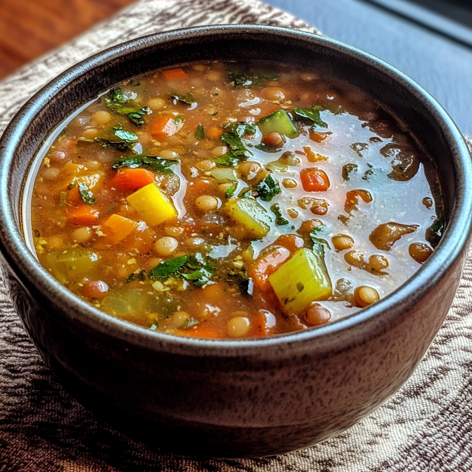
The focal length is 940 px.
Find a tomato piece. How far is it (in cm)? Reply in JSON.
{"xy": [132, 179], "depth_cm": 29.9}
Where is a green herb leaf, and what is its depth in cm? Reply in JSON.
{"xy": [145, 163], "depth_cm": 30.6}
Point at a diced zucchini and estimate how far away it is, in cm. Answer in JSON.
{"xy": [301, 280], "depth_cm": 26.6}
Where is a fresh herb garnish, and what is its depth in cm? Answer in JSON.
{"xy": [185, 269], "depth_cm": 27.3}
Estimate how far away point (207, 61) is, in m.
0.34
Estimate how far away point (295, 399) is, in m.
0.24
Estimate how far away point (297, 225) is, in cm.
28.5
